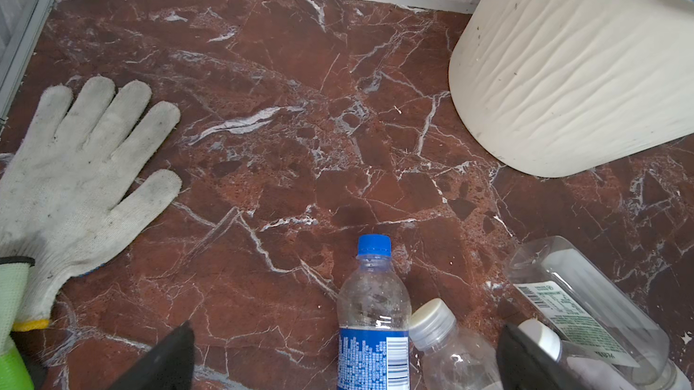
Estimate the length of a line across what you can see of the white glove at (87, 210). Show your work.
Physical span: about 13.6 cm
Edge pixels: (21, 144), (124, 247)
Span in pixels = sqrt((124 - 21)^2 + (247 - 144)^2) = 146 px
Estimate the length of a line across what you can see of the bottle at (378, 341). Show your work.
Physical span: about 5.3 cm
Edge pixels: (339, 341), (408, 341)
Span in pixels = 408 - 339 = 69 px
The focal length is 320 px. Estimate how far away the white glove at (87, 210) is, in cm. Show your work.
Distance = focal length * physical span / span in pixels = 320 * 13.6 / 146 = 29.8 cm
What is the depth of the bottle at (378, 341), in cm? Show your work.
Distance = focal length * physical span / span in pixels = 320 * 5.3 / 69 = 24.6 cm
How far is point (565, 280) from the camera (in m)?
0.269
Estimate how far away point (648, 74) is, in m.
0.212
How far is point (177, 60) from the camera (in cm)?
35.4
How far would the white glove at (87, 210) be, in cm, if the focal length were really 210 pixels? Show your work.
Distance = focal length * physical span / span in pixels = 210 * 13.6 / 146 = 19.6 cm
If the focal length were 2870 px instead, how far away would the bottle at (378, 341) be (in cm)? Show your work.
Distance = focal length * physical span / span in pixels = 2870 * 5.3 / 69 = 220.4 cm
